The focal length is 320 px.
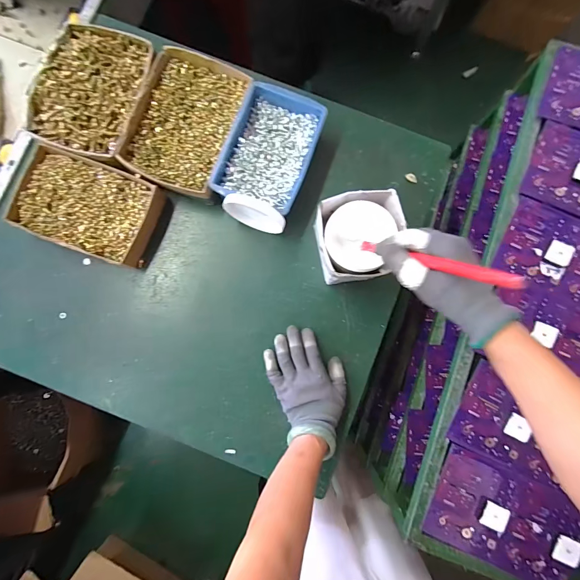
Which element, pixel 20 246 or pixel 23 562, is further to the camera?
pixel 23 562

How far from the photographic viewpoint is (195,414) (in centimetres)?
53.2

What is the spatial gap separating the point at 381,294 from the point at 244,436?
0.329m

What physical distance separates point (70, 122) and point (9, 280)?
0.290 meters

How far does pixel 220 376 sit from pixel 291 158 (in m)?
0.385

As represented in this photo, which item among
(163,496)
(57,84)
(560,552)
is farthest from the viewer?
(163,496)

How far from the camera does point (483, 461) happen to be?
0.461m

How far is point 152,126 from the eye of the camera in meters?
0.554

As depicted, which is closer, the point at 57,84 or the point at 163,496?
the point at 57,84

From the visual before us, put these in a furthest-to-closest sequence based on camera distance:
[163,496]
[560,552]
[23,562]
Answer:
[163,496] → [23,562] → [560,552]

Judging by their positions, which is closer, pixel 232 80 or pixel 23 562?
pixel 232 80

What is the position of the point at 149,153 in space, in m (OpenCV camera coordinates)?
(-0.239, -0.232, 0.548)

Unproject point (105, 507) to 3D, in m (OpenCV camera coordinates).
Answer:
(-0.737, 0.869, 1.289)

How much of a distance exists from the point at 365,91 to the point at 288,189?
1275 mm

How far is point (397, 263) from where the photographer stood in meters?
0.351

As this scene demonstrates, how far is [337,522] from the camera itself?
56.6 centimetres

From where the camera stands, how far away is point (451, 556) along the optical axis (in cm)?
45.1

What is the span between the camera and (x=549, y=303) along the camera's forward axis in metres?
0.480

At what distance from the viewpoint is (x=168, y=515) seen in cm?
139.8

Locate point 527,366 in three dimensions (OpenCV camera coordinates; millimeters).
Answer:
(215, 69, 292)

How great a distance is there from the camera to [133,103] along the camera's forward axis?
0.536 meters

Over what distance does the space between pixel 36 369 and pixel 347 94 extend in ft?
5.111

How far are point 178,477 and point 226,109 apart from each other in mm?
1466
